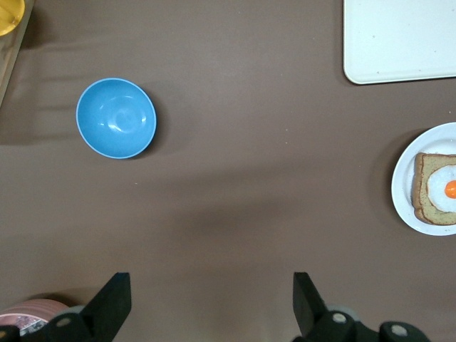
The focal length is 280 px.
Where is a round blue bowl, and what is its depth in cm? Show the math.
Position in the image: (116, 117)
Edges: (75, 118), (156, 118)
Apparent size = 156 - 75 = 81 px
True size ≈ 13.5 cm
Distance from the camera = focal length × true size / apparent size = 280 × 13.5 / 81 = 46.7 cm
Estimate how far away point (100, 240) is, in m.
0.562
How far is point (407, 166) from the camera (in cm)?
52.3
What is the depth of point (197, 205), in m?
0.551
